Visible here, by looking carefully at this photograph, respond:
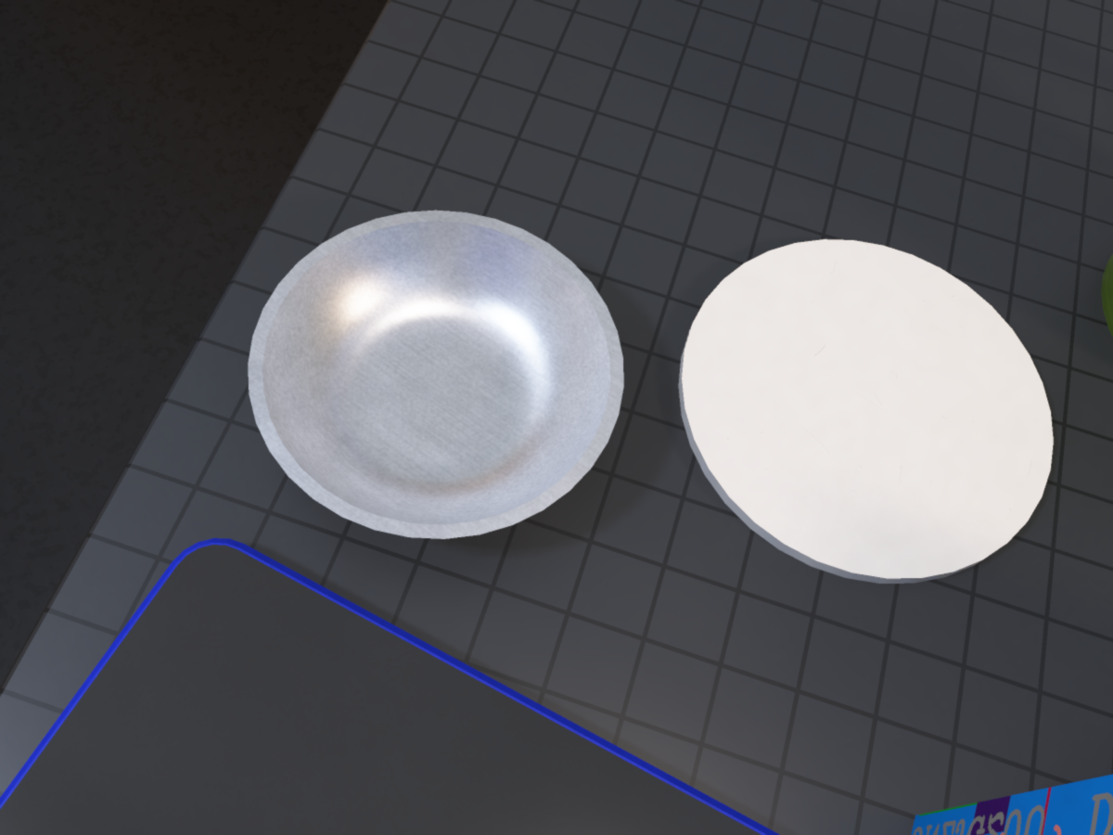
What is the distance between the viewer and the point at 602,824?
0.19m

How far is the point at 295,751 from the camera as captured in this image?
195 millimetres

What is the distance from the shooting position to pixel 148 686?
0.647 ft

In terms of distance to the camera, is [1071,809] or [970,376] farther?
[970,376]

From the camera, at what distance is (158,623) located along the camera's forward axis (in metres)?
0.20

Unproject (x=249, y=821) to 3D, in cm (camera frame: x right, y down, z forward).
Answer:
(-5.7, 7.5, 18.9)

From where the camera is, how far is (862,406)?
24.6 cm

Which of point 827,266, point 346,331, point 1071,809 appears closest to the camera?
point 1071,809

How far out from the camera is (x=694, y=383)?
24.4cm

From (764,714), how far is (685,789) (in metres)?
0.03

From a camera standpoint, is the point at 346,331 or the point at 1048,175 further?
the point at 1048,175

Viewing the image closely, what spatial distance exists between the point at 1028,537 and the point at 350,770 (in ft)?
0.53

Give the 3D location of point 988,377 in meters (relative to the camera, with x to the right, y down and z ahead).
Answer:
(0.108, -0.010, 0.253)

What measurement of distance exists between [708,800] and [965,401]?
117 millimetres

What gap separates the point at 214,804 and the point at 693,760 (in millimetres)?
94

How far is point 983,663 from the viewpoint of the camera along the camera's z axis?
22.5cm

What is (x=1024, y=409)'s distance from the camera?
9.84 inches
